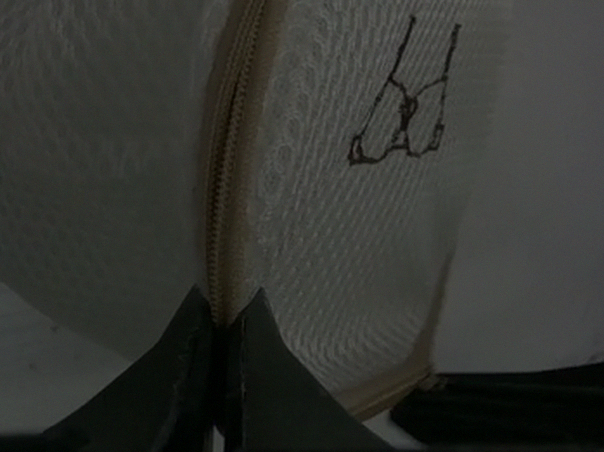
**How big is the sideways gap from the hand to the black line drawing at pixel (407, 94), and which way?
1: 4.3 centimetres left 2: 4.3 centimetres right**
2

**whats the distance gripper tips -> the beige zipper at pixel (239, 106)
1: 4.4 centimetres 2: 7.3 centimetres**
1

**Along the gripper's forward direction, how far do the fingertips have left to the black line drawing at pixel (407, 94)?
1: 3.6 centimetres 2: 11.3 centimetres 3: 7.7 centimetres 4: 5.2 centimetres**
4

